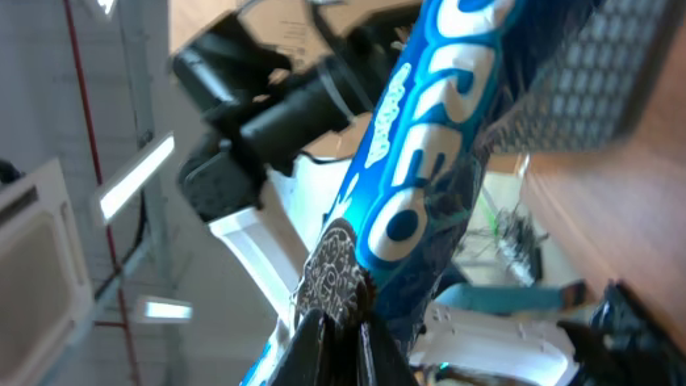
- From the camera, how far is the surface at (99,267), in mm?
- 2982 millimeters
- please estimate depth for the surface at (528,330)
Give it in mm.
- 510 millimeters
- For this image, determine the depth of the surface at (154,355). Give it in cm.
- 367 centimeters
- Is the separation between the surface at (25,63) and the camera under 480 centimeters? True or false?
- True
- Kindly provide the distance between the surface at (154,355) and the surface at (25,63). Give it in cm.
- 246 centimeters
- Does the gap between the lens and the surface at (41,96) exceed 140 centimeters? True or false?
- True
